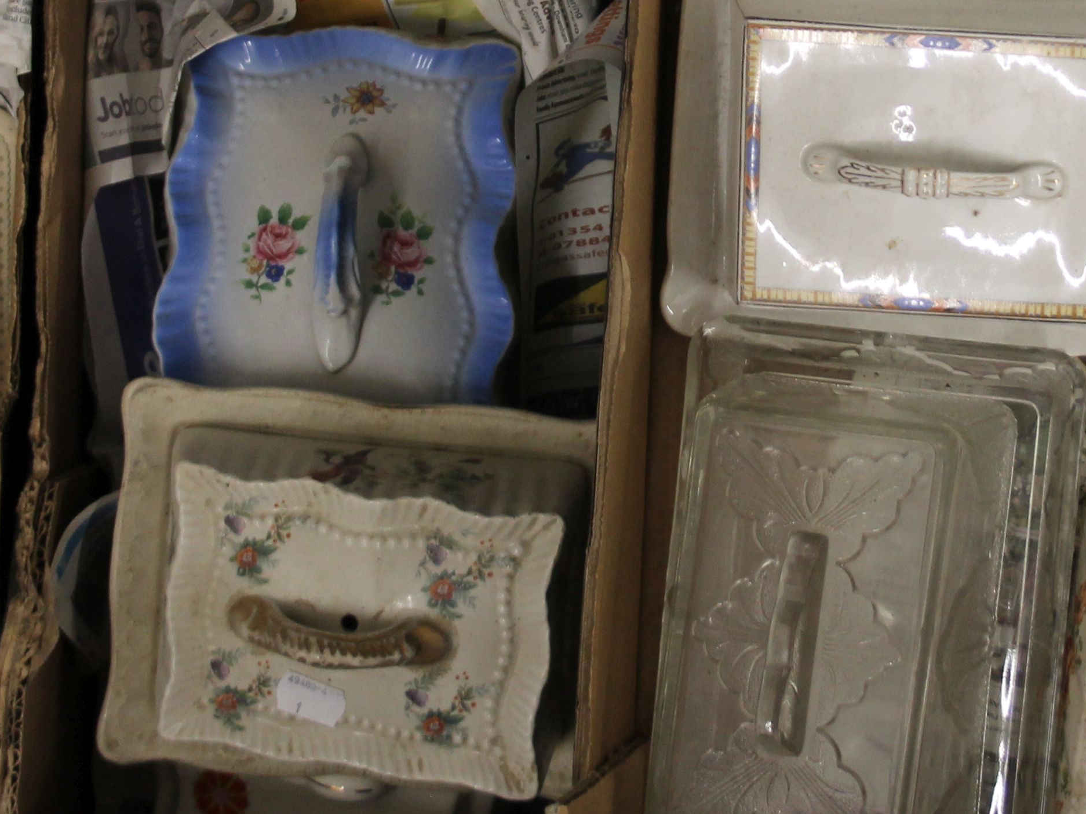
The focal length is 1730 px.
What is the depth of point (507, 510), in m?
0.581
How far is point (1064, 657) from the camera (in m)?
0.598
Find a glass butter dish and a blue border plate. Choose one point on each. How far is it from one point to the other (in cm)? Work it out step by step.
Glass butter dish: at (864, 623), depth ≈ 54.4 cm
Blue border plate: at (325, 51), depth ≈ 63.5 cm
Gap across the image ≈ 26.7 cm
Depth gap = 63.5 - 54.4 = 9.1 cm
Total distance = √(gap across the image² + depth gap²) = √(26.7² + 9.1²) = 28.2 cm
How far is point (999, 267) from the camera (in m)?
0.569
